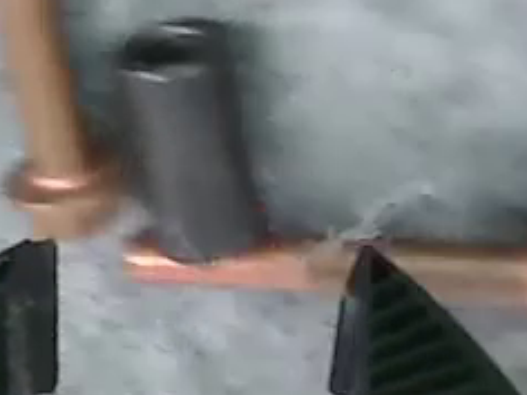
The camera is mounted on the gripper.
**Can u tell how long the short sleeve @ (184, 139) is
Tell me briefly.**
I'd say 0.038 m.

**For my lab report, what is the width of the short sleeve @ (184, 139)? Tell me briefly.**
I'd say 0.017 m.

